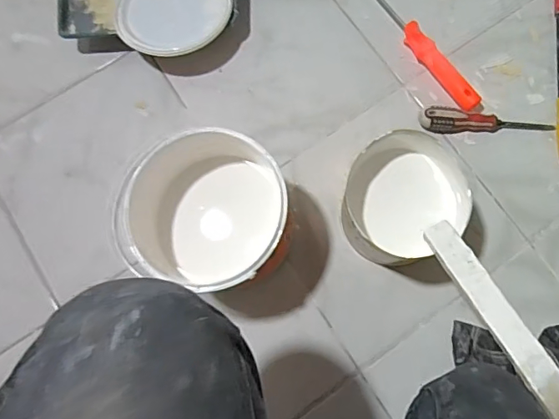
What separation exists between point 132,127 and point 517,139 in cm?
59.1

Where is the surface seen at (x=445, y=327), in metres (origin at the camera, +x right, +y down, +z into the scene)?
(0.230, 0.161, 0.704)

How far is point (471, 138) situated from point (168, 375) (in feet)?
1.966

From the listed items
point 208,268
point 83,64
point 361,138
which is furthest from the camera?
point 83,64

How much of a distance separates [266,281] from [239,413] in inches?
15.79

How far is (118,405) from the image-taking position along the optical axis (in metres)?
0.285

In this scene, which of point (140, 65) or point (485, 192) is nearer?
point (485, 192)

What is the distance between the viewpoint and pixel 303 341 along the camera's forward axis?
0.722 metres

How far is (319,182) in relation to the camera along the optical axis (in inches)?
29.98

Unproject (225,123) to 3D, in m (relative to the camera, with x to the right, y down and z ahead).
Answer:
(-0.083, -0.137, 0.805)

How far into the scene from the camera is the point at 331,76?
2.606 feet

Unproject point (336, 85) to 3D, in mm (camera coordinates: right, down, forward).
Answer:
(92, -199, 791)

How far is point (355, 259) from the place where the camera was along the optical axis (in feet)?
2.410

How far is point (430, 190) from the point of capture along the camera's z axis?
2.172 ft

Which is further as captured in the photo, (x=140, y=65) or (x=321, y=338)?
(x=140, y=65)

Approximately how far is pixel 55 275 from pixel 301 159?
1.293 feet

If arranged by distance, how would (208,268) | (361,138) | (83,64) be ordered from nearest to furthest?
(208,268)
(361,138)
(83,64)

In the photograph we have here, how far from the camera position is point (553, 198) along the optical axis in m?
0.718

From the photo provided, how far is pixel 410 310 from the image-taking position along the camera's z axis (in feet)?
2.361

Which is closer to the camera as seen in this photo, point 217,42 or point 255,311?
point 255,311

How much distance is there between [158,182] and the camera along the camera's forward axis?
2.217 feet

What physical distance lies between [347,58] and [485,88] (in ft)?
0.733

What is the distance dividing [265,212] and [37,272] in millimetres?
341
